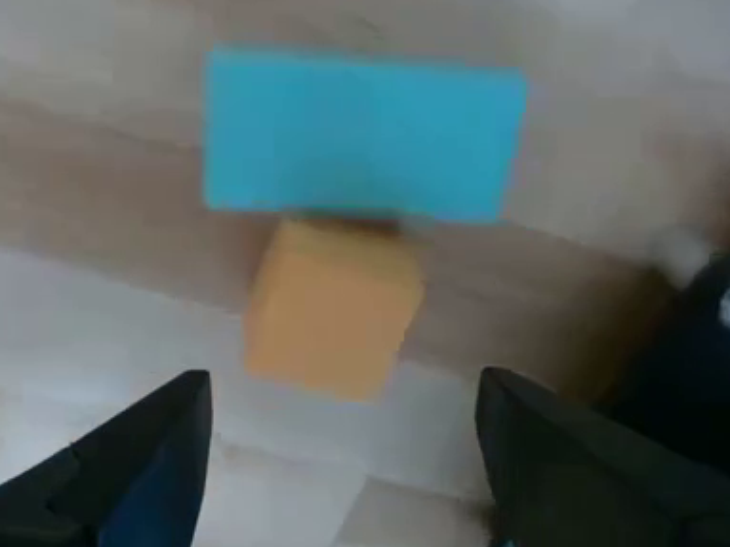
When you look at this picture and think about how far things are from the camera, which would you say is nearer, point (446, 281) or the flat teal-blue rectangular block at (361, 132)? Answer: The flat teal-blue rectangular block at (361, 132).
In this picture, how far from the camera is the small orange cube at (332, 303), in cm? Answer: 12.4 centimeters.
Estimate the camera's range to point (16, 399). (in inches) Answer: 6.3 inches.
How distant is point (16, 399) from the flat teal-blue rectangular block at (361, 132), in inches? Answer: 4.7 inches.
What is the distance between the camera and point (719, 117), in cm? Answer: 14.7 centimeters.
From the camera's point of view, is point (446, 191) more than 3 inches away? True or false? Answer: True.
